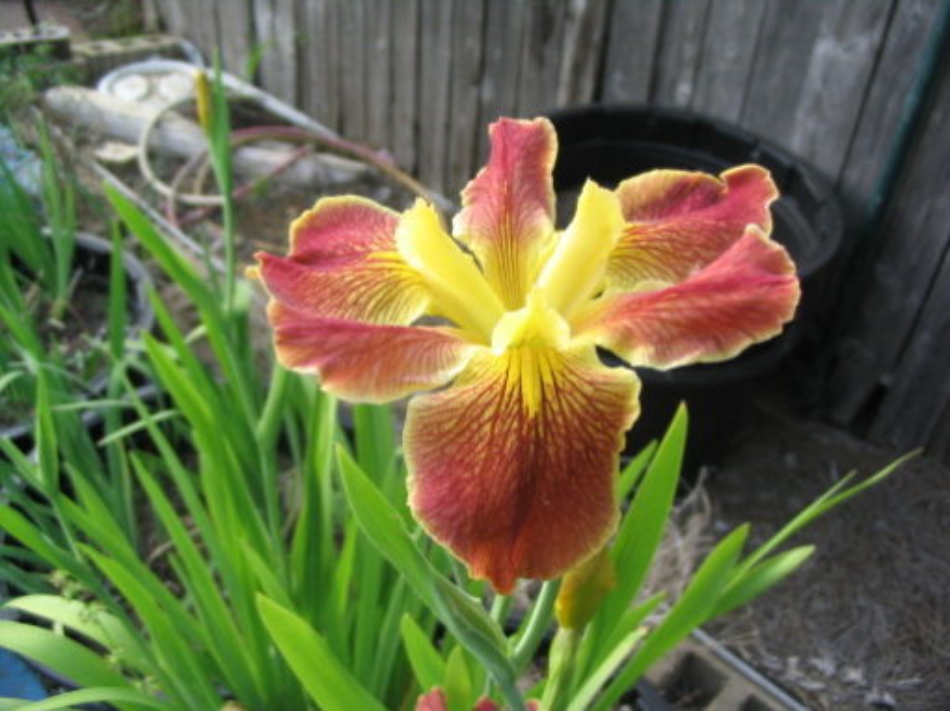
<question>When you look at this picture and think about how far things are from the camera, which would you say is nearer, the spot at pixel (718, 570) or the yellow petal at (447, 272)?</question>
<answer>The yellow petal at (447, 272) is nearer.</answer>
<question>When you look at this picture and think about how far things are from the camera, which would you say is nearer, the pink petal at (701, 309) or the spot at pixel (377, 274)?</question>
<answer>The pink petal at (701, 309) is nearer.</answer>
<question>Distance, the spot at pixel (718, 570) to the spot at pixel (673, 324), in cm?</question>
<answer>Around 10.6 cm, point to point.</answer>
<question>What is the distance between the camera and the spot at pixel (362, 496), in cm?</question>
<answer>Roughly 29.5 cm.</answer>
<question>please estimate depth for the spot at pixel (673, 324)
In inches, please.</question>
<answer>It's roughly 10.4 in from the lens.</answer>
